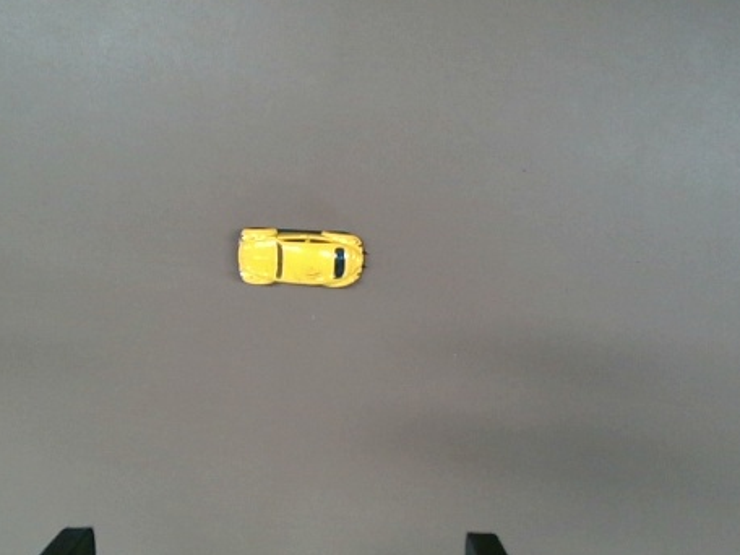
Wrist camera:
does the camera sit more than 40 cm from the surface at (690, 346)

Yes.

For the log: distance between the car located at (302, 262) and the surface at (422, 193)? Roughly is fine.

The distance of the car located at (302, 262) from the surface at (422, 193) is about 12 cm.

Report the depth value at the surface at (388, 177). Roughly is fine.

The camera is separated from the surface at (388, 177) by 54 cm.

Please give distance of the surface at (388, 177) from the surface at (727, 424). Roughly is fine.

Taking depth into account, the surface at (388, 177) and the surface at (727, 424) are 39 cm apart.

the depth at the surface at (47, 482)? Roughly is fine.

The surface at (47, 482) has a depth from the camera of 58 cm.

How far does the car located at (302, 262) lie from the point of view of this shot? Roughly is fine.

From the viewpoint of this photo, the car located at (302, 262) is 52 cm away.

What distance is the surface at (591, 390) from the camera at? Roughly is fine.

The depth of the surface at (591, 390) is 58 cm.

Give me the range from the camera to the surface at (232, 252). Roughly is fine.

Relative to the camera, the surface at (232, 252) sits at a depth of 55 cm.

